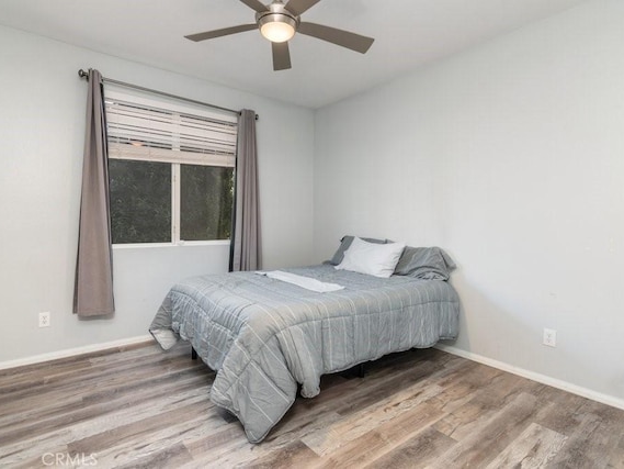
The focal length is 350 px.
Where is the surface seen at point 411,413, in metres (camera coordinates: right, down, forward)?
(0.60, 1.08, 2.11)

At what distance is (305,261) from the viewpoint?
4464mm

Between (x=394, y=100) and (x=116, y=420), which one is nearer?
(x=116, y=420)

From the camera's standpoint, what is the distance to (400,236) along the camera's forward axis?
139 inches

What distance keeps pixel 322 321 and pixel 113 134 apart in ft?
8.07

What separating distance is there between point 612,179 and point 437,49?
161 cm

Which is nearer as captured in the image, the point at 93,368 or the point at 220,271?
the point at 93,368

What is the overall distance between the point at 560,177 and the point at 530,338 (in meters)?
1.19

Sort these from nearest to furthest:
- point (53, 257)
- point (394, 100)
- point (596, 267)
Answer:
1. point (596, 267)
2. point (53, 257)
3. point (394, 100)

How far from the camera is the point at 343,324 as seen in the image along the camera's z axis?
2.18 m

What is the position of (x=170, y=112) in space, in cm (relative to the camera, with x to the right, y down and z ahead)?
(-136, -117, 331)

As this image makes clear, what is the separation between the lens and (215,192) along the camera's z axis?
145 inches

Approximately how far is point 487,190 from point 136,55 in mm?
3178

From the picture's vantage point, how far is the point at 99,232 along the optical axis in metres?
2.87

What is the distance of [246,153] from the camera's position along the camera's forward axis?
12.2 feet

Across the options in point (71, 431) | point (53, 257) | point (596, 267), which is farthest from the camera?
point (53, 257)

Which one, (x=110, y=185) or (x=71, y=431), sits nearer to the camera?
(x=71, y=431)

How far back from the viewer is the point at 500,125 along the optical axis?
9.09 feet

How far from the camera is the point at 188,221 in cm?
352

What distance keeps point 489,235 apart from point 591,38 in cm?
144

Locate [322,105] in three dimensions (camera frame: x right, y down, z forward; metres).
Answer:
(0.13, -1.60, 4.34)

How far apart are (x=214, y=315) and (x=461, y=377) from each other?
1869 mm

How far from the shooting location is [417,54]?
2.99 meters
